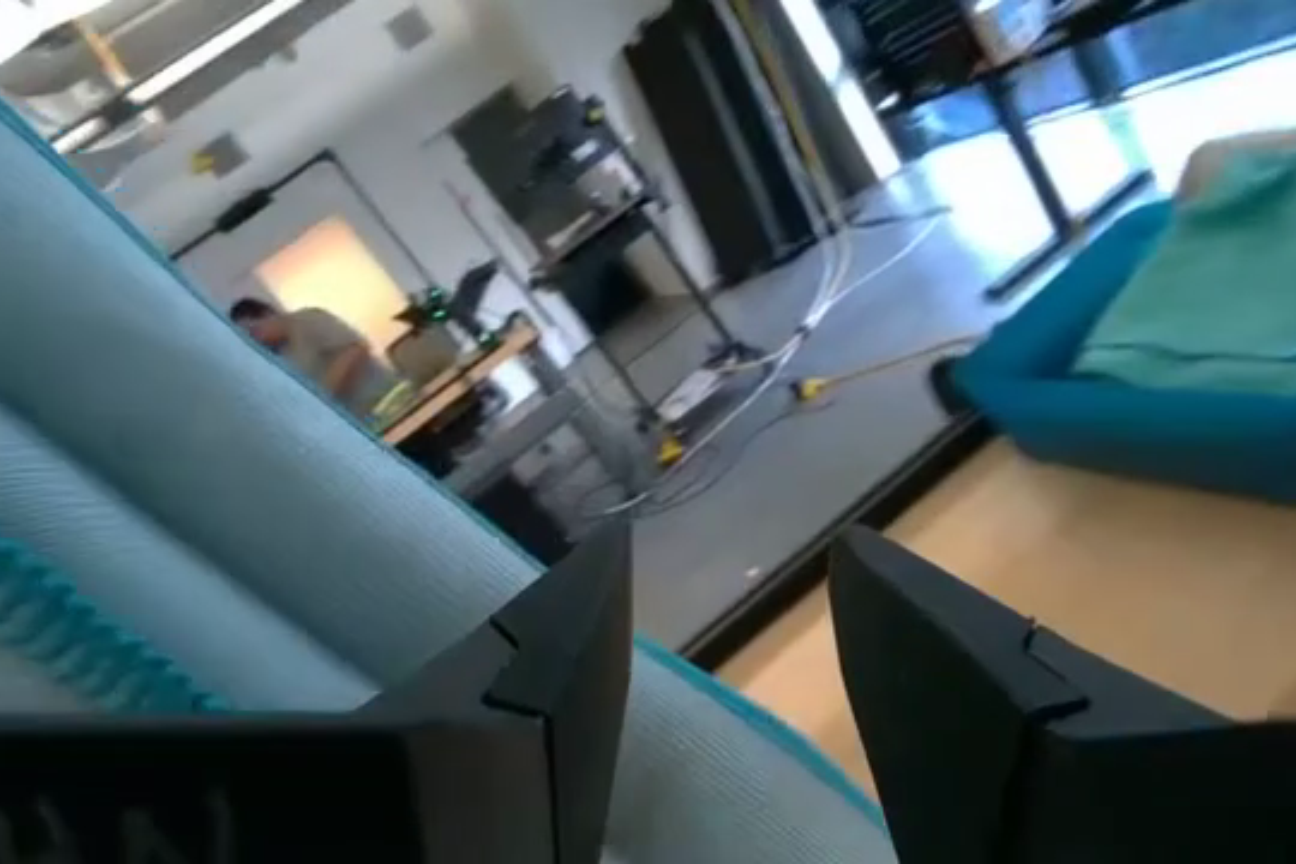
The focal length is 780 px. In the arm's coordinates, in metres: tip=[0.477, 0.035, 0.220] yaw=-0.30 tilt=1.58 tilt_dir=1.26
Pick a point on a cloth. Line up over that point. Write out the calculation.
Cloth: at (1268, 308)
Spot straight below the gripper: below the image
Offset right in the image ≈ 0.223 m
Offset up in the image ≈ 0.247 m
Image right, in the arm's axes = (cos(yaw), sin(yaw)) = (cos(-0.30), sin(-0.30)) = (0.955, -0.296)
Image up, in the arm's axes = (-sin(yaw), cos(yaw)) = (0.296, 0.955)
Move = offset right × image right + offset up × image up = 0.223 × (0.955, -0.296) + 0.247 × (0.296, 0.955) = (0.286, 0.170) m
Goal = tip + move = (0.477, 0.035) + (0.286, 0.170) = (0.763, 0.205) m
Distance to move = √(0.286² + 0.170²) = 0.333 m
Lined up to begin with (within 0.02 m)? 0.333 ≥ 0.02, so no
